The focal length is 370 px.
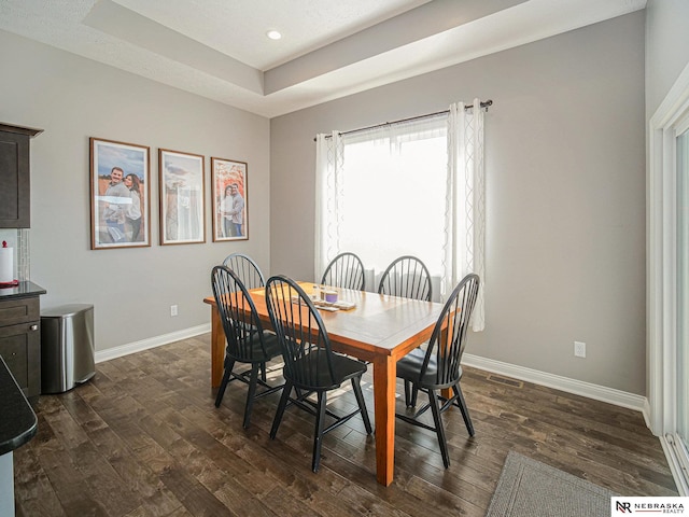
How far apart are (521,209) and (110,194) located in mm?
3703

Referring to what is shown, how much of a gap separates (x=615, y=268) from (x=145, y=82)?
4468 millimetres

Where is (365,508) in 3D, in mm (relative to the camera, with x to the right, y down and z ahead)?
(97, 1159, 1698)

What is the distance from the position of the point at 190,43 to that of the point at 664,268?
13.4ft

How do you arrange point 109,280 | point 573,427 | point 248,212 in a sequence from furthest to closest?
1. point 248,212
2. point 109,280
3. point 573,427

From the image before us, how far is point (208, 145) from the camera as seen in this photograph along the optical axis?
4.27 meters

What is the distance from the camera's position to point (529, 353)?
3049 millimetres

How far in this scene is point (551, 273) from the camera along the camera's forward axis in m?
2.90

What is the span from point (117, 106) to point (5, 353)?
232 centimetres

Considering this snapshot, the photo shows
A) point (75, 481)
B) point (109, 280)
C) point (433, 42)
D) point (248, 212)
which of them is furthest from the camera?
point (248, 212)

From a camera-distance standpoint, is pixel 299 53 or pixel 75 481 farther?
pixel 299 53

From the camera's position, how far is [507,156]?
10.0 ft

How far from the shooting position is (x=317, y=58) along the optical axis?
361cm

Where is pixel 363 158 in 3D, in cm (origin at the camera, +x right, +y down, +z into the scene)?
(20, -108, 397)

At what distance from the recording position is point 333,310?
2.53m

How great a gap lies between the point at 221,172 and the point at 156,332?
6.42 ft

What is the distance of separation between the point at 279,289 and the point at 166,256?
5.03 ft

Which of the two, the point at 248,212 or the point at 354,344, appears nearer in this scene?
the point at 354,344

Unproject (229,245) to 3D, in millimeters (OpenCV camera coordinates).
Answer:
(-1434, -168, 4586)

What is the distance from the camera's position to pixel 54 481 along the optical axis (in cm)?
186

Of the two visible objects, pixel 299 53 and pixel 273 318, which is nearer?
pixel 273 318

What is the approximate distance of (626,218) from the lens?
2.58 m

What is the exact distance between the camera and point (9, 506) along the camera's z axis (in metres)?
0.85
